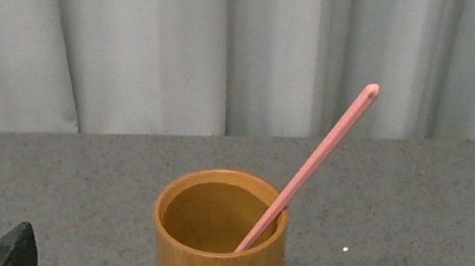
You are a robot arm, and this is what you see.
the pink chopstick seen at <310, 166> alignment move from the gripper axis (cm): right by 4.9 and down by 11.9
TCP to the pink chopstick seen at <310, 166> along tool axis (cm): 18.8
